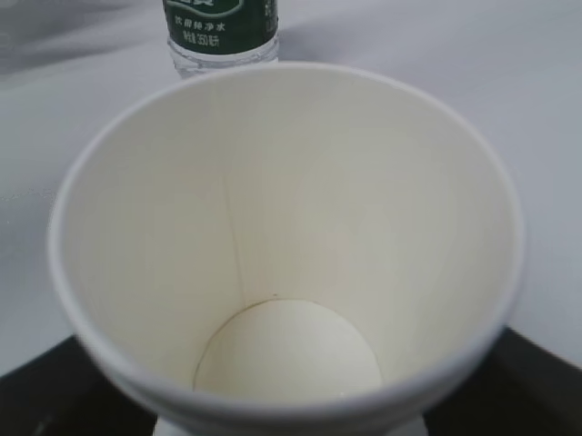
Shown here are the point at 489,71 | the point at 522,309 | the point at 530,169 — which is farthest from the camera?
the point at 489,71

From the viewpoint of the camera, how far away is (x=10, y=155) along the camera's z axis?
0.244 meters

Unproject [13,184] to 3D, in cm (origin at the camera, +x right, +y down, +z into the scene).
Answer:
(-14.0, -0.8, 22.5)

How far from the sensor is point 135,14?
0.399 meters

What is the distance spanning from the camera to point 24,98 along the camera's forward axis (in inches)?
11.47

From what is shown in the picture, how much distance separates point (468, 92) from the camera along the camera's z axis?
29.1 cm

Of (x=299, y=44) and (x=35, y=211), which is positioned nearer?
(x=35, y=211)

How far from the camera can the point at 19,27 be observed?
1.253 ft

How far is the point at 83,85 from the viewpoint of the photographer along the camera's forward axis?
0.304 m

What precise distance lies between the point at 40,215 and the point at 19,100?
4.85 inches

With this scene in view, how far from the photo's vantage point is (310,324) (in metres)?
0.159

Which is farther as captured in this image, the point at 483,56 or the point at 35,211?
the point at 483,56

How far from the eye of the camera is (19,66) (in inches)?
12.88

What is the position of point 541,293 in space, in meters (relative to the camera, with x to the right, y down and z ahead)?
(0.093, 0.035, 0.169)

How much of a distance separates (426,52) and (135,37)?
0.231 metres

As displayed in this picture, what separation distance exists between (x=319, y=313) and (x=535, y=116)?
0.624 feet

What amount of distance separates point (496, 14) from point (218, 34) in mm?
277
